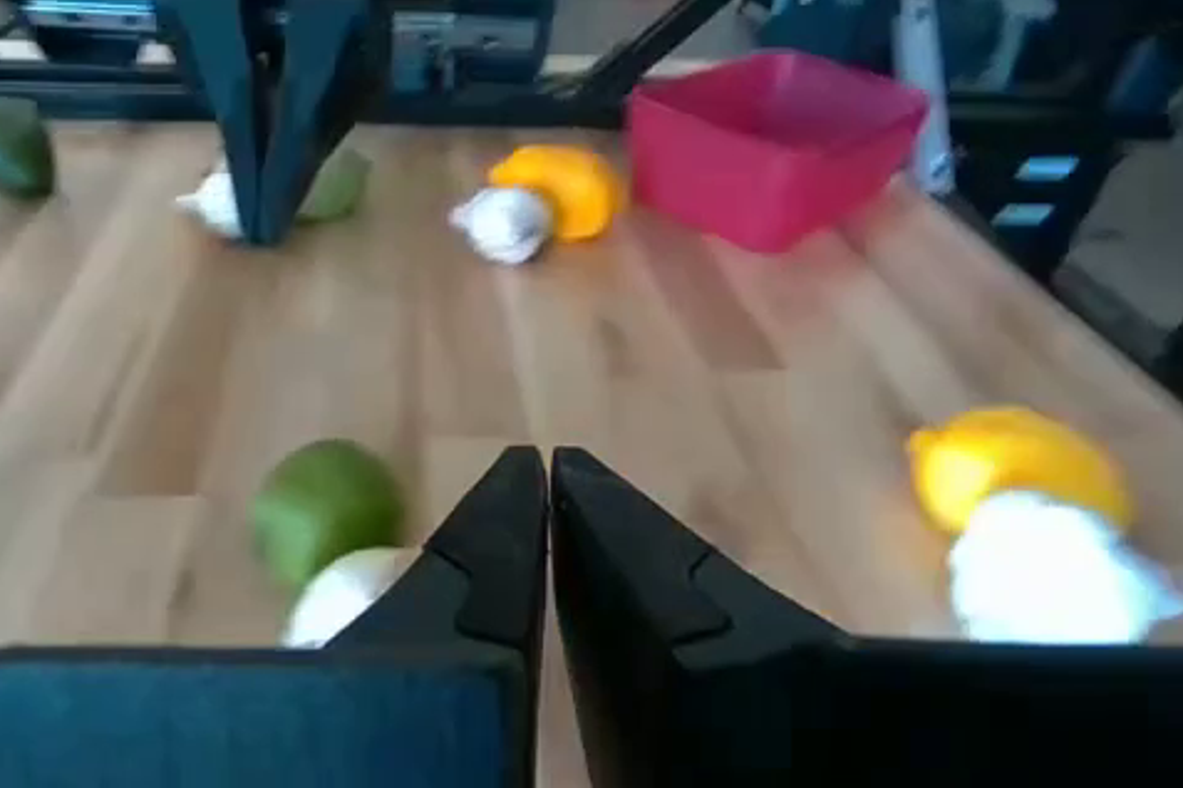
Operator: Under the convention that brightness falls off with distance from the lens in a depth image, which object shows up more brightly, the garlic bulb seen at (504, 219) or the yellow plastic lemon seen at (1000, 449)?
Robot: the yellow plastic lemon
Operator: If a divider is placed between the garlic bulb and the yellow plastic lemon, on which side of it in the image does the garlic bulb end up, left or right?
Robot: left
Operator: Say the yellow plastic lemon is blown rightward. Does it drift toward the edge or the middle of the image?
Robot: the edge
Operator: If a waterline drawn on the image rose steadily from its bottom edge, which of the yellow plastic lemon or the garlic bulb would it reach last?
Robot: the garlic bulb
